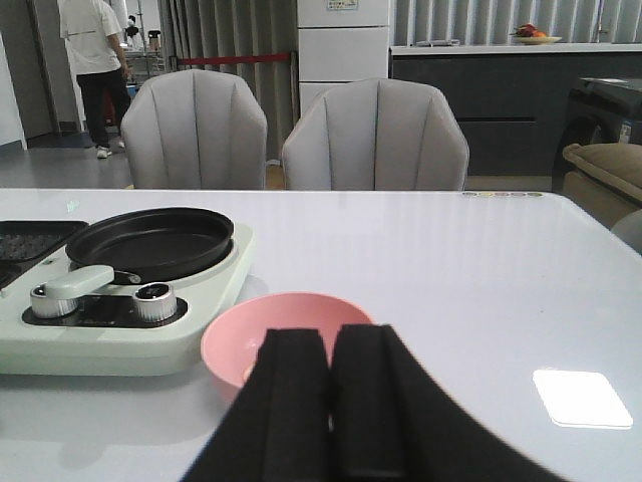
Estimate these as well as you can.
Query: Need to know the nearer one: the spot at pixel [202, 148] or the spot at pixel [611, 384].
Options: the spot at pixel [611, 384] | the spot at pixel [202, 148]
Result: the spot at pixel [611, 384]
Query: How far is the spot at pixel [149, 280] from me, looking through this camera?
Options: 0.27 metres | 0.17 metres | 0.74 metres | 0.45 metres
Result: 0.45 metres
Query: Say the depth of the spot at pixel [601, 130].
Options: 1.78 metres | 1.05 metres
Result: 1.78 metres
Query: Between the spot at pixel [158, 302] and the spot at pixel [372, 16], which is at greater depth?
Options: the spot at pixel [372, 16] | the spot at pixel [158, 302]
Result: the spot at pixel [372, 16]
